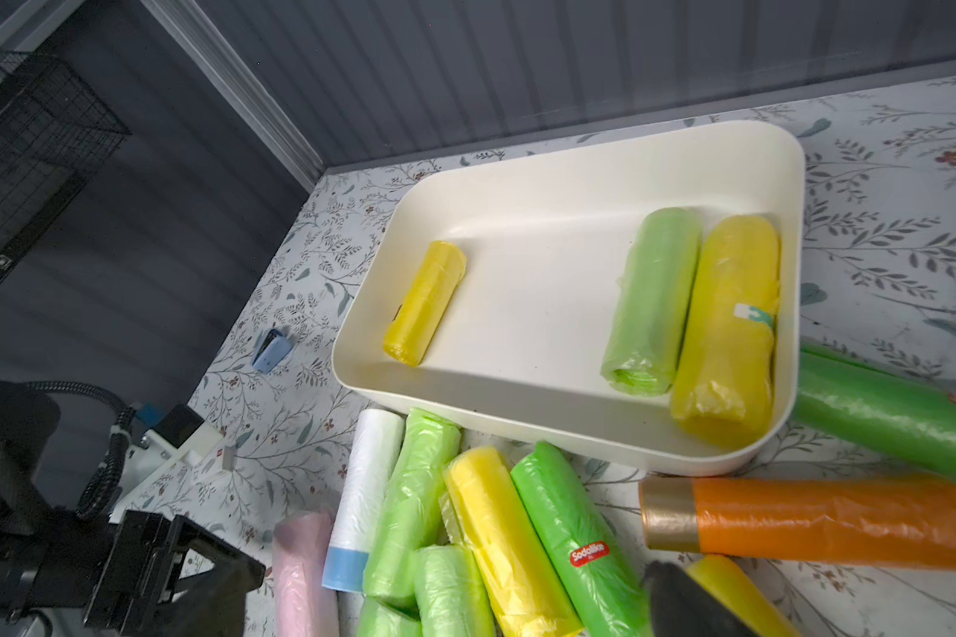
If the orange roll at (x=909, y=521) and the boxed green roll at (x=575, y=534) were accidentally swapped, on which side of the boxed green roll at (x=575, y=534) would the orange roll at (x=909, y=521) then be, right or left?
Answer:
left
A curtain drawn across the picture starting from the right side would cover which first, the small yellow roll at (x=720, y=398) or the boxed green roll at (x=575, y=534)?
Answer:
the small yellow roll
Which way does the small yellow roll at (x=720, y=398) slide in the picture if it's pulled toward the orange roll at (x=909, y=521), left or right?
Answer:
right
